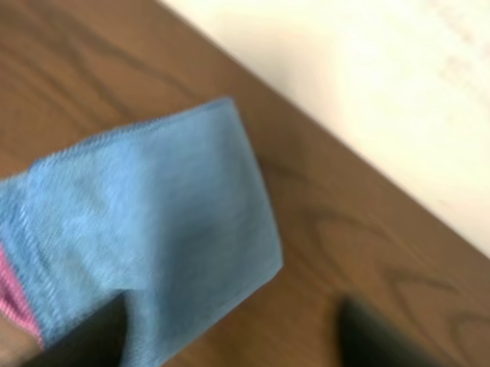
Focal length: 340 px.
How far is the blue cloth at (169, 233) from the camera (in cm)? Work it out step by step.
Real span ≈ 15.3 cm
Endpoints: (27, 294), (266, 192)
Apparent span = √((266 − 27)² + (294 − 192)²) = 260 px
Distance from the camera = focal length × real span / apparent span = 340 × 15.3 / 260 = 20.0 cm
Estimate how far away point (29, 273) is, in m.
0.173
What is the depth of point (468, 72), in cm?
27.4
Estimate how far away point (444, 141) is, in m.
0.331
